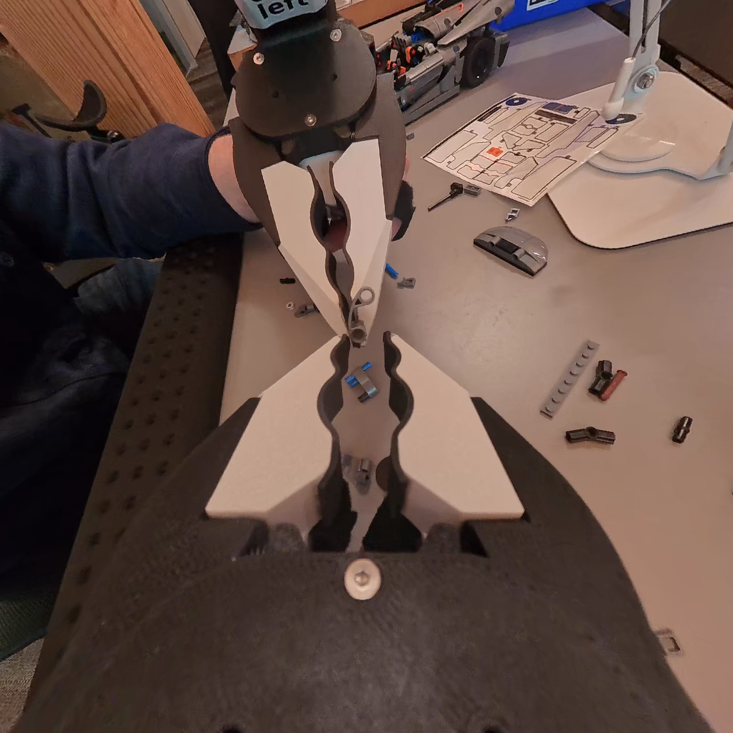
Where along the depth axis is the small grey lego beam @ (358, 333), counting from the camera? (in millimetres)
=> approximately 161 millimetres
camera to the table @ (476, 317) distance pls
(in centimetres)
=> approximately 25.2 centimetres
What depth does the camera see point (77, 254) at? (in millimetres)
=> approximately 363 millimetres
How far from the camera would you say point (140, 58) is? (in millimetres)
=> approximately 573 millimetres
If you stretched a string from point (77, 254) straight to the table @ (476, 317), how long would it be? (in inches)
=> approximately 17.9 inches
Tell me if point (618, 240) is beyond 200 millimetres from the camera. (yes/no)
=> yes
